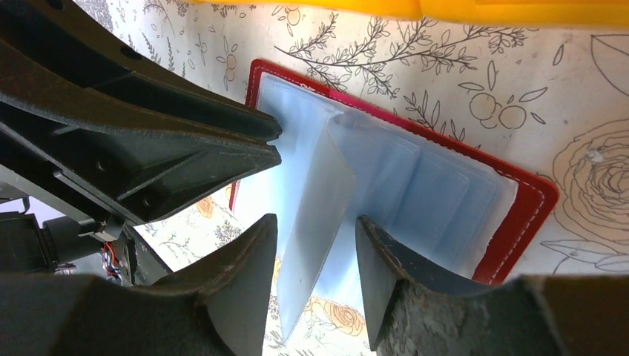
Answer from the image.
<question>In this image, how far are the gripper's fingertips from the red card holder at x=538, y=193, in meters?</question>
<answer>0.088 meters</answer>
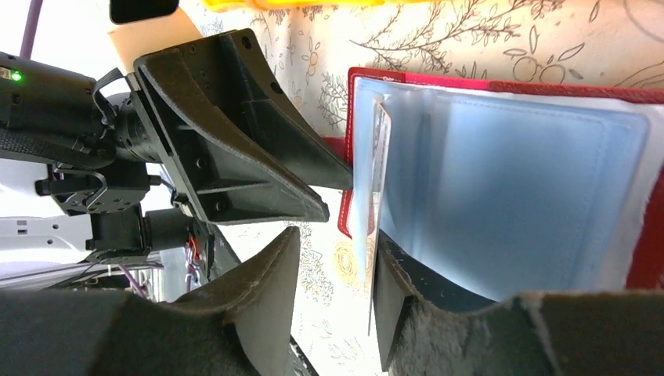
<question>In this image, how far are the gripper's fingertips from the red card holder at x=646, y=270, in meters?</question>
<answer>0.106 meters</answer>
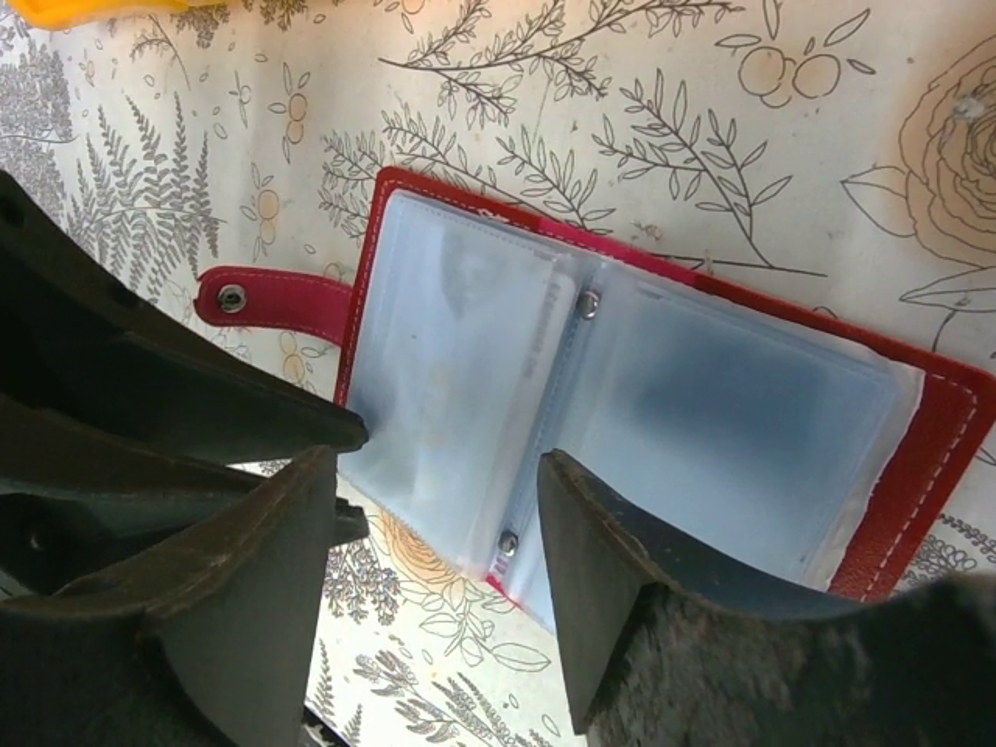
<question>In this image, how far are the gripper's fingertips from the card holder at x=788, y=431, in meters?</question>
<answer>0.073 meters</answer>
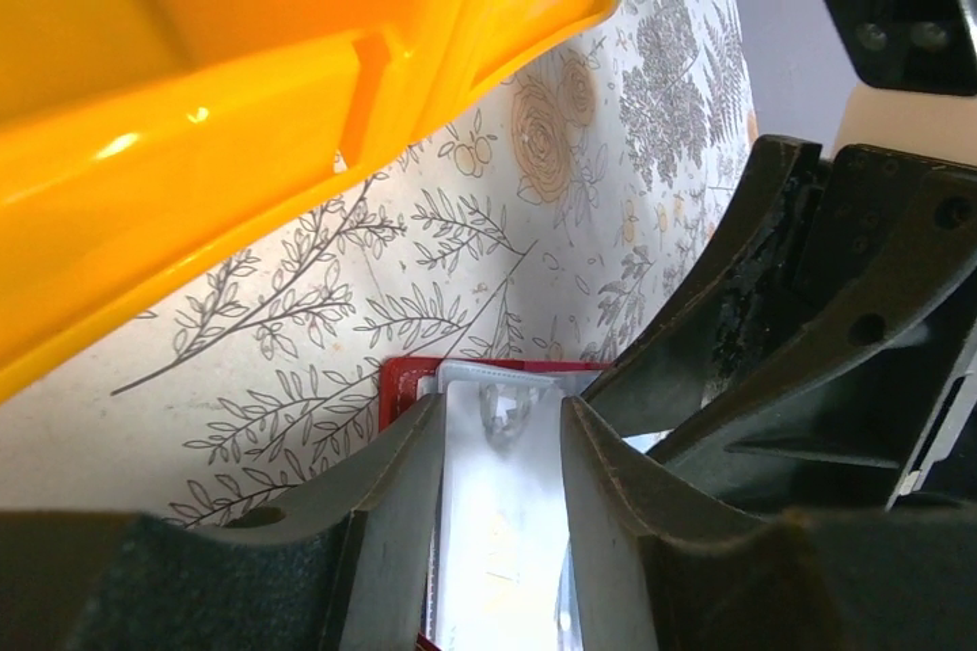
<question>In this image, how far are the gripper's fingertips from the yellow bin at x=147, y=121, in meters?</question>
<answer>0.105 meters</answer>
